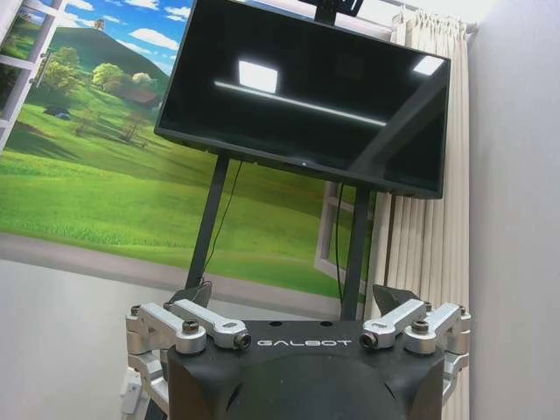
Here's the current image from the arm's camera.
Q1. How far back from the lens is the point at (171,106) (cm)?
A1. 105 centimetres

Q2. Length of the straight line joining the point at (232,69) and the point at (60,133) (cm)?
A2. 65 centimetres

Q3. Tell me the distance between the camera and the point at (500,195). Measure in cm.
A3. 118 centimetres

Q4. Could you work out the distance between the point at (171,106) and the point at (500,195) (cm)?
A4. 114 centimetres

Q5. Need depth of the point at (232,69) from the camera. Measure in cm.
A5. 110 centimetres

Q6. From the camera, how far is the point at (283,121) (cm)?
A6. 109 centimetres

